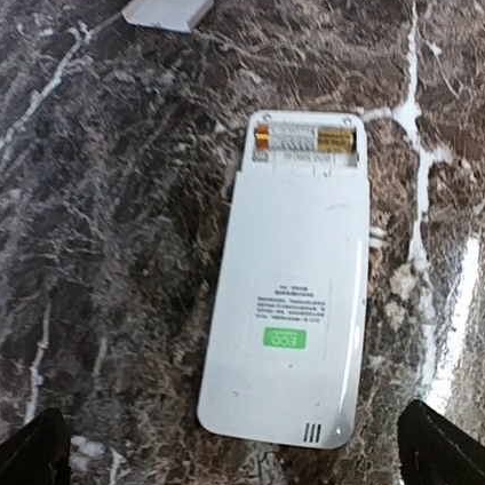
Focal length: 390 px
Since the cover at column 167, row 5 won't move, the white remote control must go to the left in the image to meet it.
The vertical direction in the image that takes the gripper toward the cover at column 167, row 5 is up.
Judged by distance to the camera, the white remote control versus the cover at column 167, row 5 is closer.
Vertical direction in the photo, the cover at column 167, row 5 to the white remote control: down.
